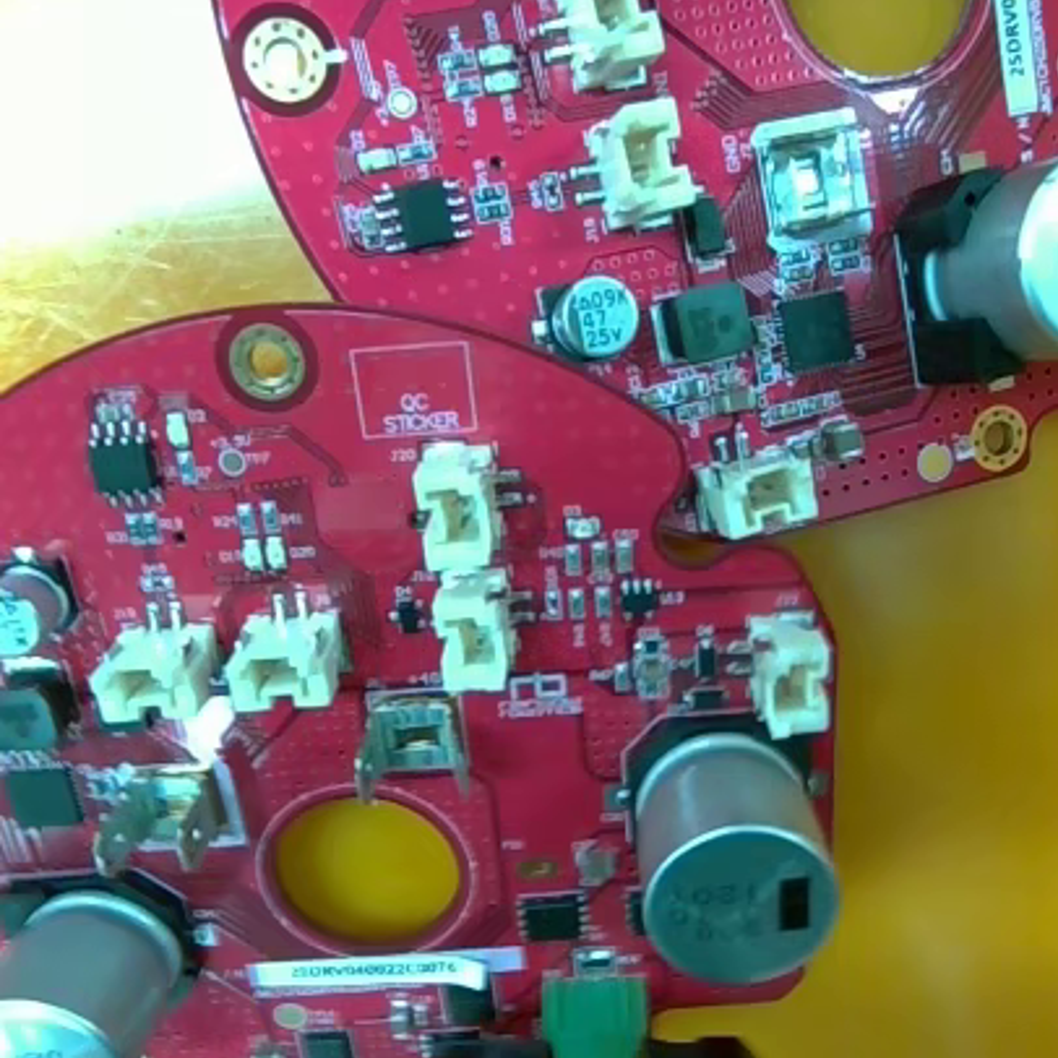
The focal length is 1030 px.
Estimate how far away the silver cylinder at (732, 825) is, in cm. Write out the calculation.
Actual size ~ 2.2 cm
Edges: (723, 736), (749, 982)
Size in the image = sqrt((749 - 723)**2 + (982 - 736)**2) = 247 px
Distance = focal length * actual size / size in the image = 1030 * 2.2 / 247 = 9.2 cm
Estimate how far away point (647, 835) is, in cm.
9.3
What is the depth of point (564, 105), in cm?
8.4
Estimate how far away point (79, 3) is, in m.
0.088
